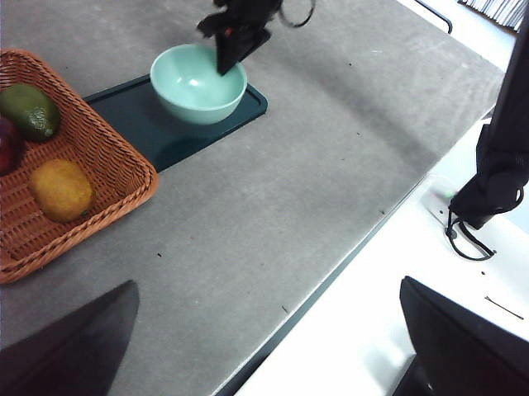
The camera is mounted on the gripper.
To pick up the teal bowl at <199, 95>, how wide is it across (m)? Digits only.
0.124
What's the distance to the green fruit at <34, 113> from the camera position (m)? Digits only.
0.440
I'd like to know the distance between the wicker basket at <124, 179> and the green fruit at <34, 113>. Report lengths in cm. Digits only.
12.9
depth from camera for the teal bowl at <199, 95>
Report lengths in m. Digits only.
0.554
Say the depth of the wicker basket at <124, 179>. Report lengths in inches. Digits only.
17.5
